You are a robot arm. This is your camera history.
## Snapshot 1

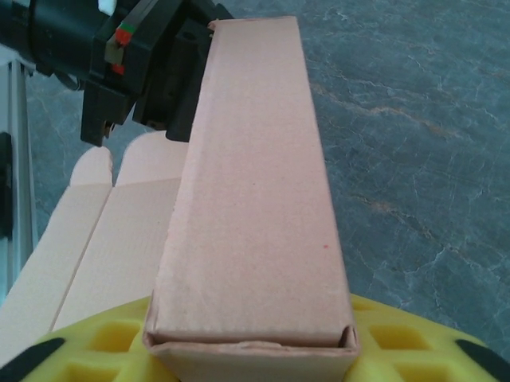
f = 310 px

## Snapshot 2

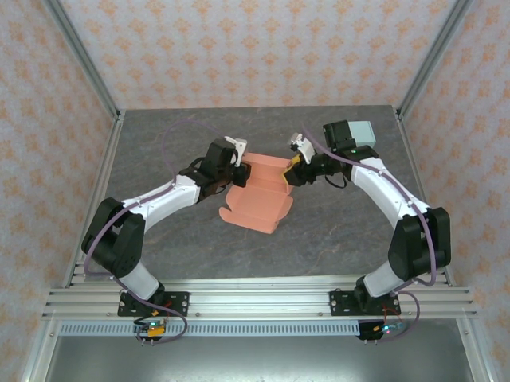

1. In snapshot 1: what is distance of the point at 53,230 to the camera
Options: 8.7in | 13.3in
8.7in
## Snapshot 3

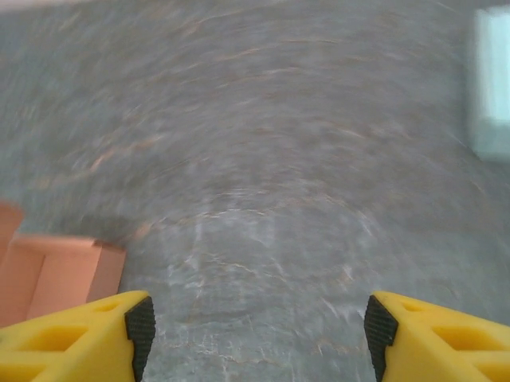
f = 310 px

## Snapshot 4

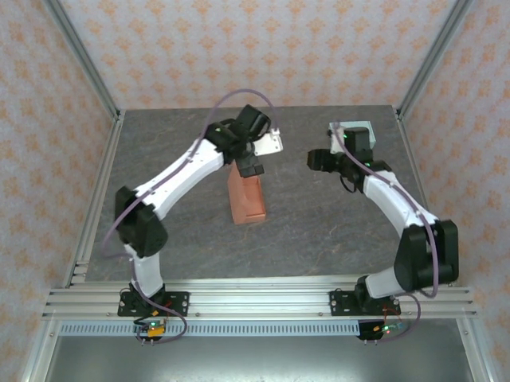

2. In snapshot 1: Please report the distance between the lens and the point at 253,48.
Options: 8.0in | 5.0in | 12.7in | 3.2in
5.0in
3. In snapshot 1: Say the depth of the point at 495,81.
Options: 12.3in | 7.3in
12.3in
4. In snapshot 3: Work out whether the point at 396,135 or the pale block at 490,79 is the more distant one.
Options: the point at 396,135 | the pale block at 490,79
the point at 396,135
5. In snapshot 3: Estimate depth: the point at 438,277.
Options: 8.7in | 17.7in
8.7in
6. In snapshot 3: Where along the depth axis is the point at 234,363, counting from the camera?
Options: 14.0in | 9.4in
9.4in
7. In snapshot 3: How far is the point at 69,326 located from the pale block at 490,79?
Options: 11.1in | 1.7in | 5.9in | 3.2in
11.1in
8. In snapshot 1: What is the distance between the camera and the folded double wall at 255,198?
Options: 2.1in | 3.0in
3.0in
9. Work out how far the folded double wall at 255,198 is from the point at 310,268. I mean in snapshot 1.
0.9in
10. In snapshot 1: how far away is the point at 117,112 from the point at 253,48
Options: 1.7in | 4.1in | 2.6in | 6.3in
2.6in
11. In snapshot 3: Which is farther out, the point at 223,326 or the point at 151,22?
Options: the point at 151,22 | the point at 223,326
the point at 151,22
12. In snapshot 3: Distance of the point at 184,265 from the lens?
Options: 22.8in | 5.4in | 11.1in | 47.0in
11.1in
